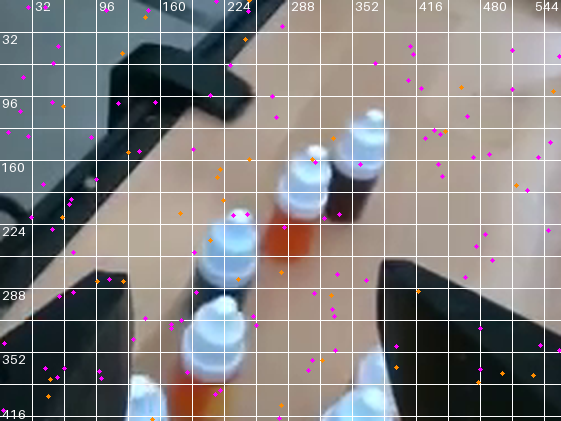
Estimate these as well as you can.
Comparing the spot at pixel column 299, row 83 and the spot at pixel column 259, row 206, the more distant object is the spot at pixel column 299, row 83.
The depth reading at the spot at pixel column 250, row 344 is 24.4 centimeters.
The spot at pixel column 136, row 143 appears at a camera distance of 29.9 centimeters.
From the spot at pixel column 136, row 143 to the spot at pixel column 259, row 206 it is 5.9 centimeters.
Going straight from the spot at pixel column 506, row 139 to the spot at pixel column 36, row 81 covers 132.1 centimeters.
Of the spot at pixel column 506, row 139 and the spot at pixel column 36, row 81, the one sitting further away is the spot at pixel column 36, row 81.
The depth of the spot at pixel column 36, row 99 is 145.3 centimeters.
